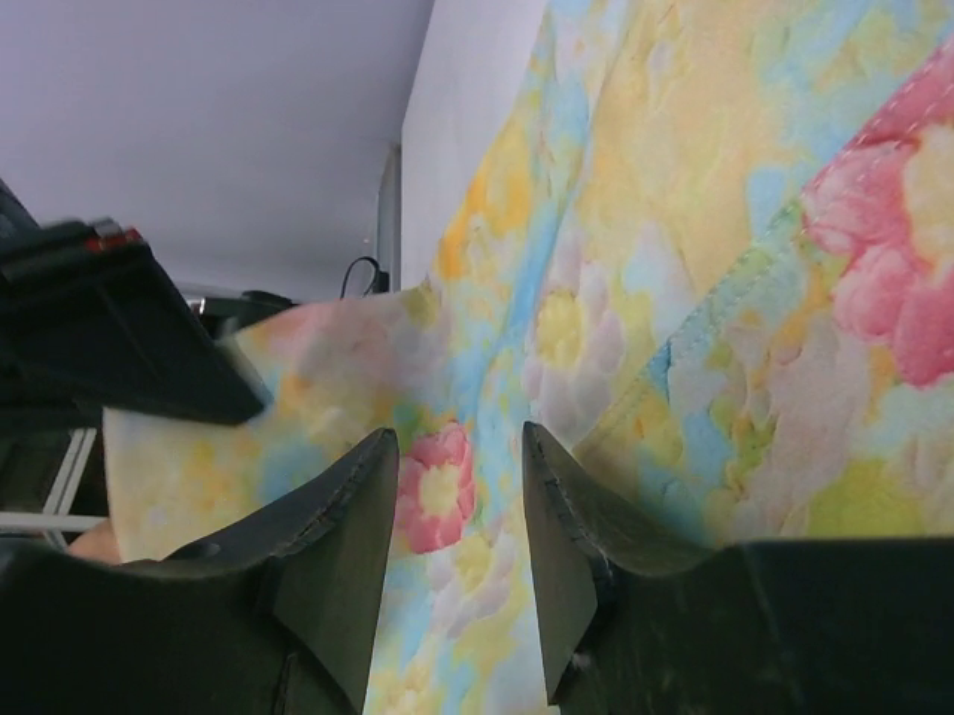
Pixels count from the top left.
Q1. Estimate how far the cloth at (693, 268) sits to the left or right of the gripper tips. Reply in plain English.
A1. Just about 45 millimetres to the right.

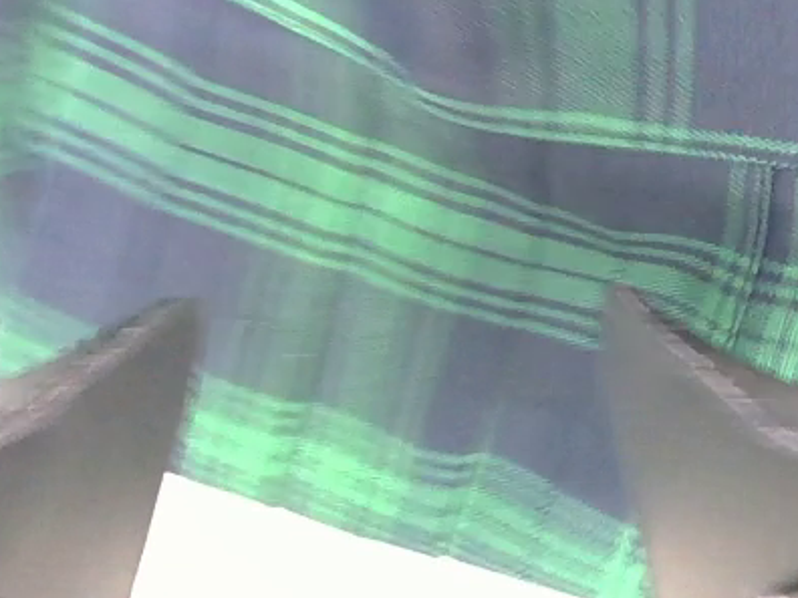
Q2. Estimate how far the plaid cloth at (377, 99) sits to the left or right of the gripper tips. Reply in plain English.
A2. Just about 6 millimetres to the left.

